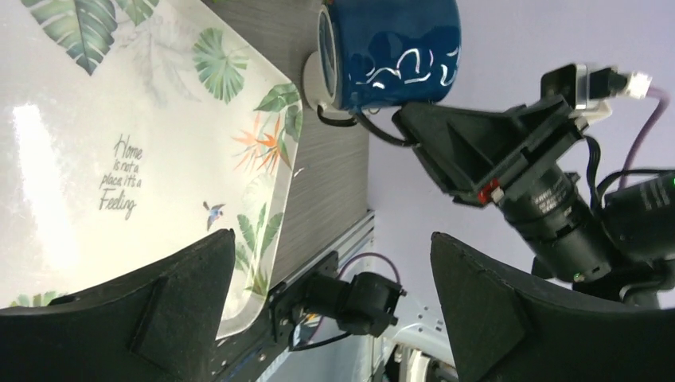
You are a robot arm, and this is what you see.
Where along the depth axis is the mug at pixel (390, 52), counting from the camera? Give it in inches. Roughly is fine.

9 in.

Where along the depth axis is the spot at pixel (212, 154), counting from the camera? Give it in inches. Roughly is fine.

13 in.

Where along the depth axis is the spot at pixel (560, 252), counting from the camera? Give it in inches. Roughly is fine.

11 in.

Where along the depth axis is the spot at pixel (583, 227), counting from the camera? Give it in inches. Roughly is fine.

10 in.

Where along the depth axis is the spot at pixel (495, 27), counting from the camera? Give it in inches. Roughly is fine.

24 in.

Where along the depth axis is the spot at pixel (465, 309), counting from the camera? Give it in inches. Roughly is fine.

4 in.

